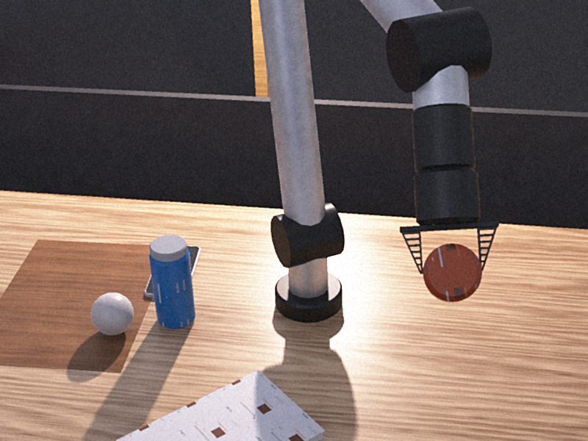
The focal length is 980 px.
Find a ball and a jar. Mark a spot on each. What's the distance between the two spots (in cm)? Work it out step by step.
Ball: at (112, 314), depth ≈ 150.6 cm
Jar: at (172, 281), depth ≈ 150.1 cm
Offset across the image ≈ 10.6 cm
Depth offset = 150.6 - 150.1 = 0.5 cm
Total distance = √(offset across the image² + depth offset²) = √(10.6² + 0.5²) = 10.6 cm
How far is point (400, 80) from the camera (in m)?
1.133
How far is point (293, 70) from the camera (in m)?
1.410
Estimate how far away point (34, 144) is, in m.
2.086
